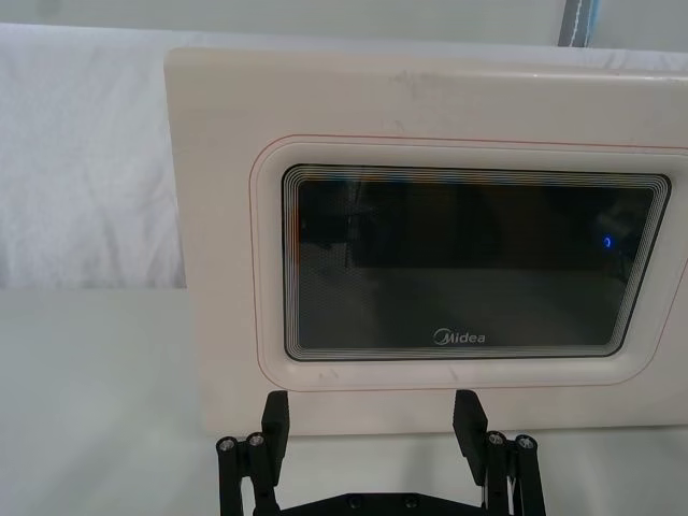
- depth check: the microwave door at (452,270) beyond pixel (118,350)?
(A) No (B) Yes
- A
